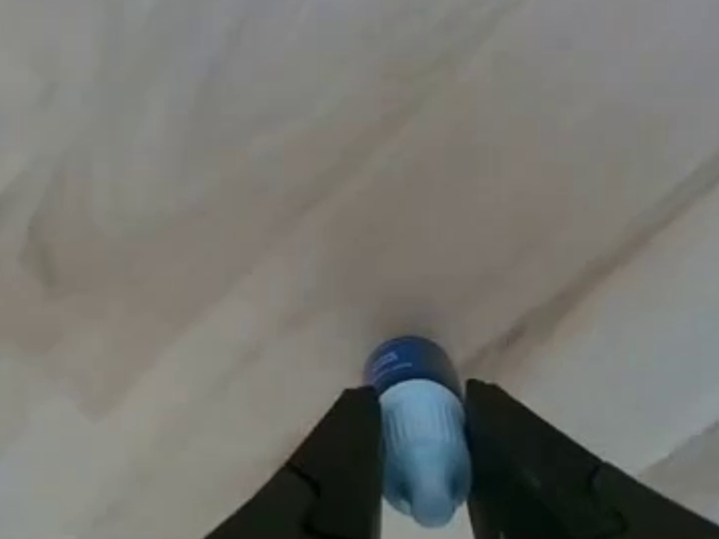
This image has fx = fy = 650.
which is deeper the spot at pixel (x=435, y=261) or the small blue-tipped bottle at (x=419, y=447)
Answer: The spot at pixel (x=435, y=261) is further.
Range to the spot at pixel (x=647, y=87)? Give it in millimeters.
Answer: It's about 120 millimeters away.
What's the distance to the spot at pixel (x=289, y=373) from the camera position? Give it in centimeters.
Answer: Depth: 13.9 centimeters.
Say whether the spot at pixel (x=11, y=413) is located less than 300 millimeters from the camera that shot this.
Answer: Yep
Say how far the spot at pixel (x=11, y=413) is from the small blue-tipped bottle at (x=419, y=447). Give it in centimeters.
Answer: Just about 10.3 centimeters.
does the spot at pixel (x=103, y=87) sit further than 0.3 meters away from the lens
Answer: Nope
